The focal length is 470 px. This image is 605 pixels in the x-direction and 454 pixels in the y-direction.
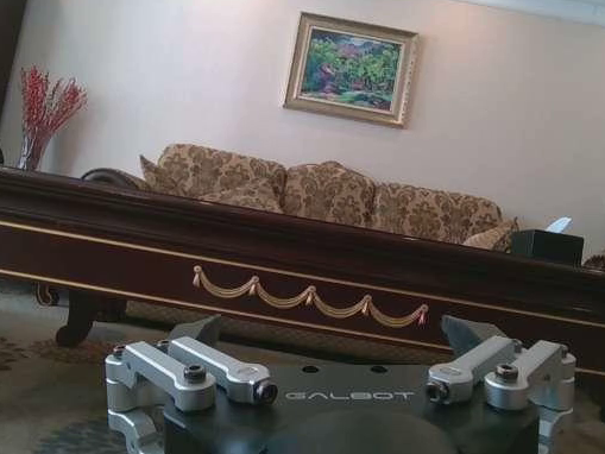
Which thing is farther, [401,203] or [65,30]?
[65,30]

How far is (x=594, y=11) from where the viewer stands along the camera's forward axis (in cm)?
307.2

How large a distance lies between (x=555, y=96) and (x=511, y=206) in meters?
0.807

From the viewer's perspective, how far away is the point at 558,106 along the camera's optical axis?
119.75 inches

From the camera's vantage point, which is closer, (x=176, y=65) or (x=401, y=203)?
(x=401, y=203)

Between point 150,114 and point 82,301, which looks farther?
point 150,114

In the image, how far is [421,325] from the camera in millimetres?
897

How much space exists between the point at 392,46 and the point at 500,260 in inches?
99.99

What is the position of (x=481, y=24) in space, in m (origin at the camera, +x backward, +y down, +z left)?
(-3.078, -1.370, -1.212)

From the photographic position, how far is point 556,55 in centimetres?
306.6

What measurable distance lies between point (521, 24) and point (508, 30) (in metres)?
0.102

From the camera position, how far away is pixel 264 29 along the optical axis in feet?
10.086

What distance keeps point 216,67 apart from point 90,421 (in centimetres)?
251.3

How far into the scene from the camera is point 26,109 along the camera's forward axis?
9.265 ft

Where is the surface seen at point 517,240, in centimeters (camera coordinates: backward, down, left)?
(-118.6, 3.5, -55.4)

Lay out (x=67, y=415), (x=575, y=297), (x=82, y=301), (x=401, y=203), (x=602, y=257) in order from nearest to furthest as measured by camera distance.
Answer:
(x=575, y=297), (x=67, y=415), (x=82, y=301), (x=602, y=257), (x=401, y=203)

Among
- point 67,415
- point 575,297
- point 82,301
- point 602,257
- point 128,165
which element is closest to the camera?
point 575,297

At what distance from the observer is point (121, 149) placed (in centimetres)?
303.8

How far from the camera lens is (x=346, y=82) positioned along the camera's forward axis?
3.048 meters

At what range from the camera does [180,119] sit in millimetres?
3047

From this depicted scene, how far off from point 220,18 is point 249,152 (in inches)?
36.69

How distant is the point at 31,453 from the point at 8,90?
2925 millimetres

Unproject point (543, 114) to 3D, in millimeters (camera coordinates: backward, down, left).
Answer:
(-3038, -748, -1605)
